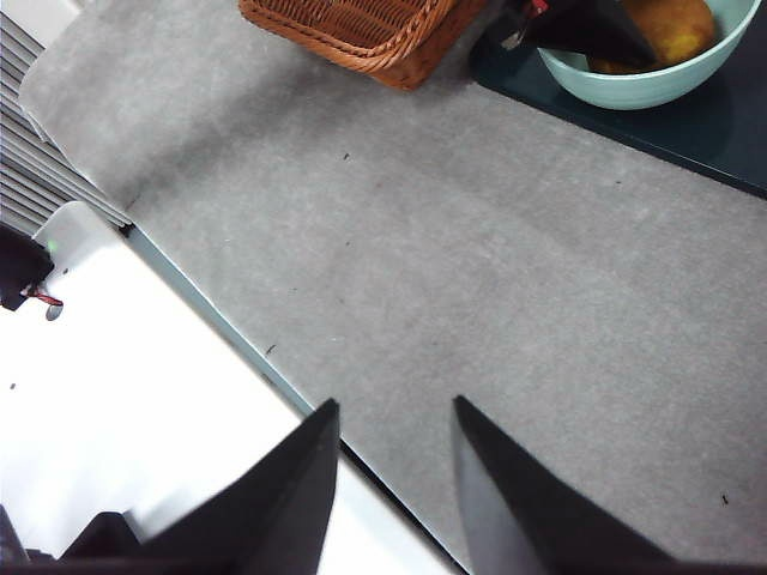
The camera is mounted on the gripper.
The basket seen at x=360, y=30 is the destination. Which way should the bowl seen at x=648, y=85 be pushed: left or right?
Answer: left
From where the camera sits, is the bowl seen at x=648, y=85 farther or closer than the basket seen at x=360, y=30?
Answer: closer
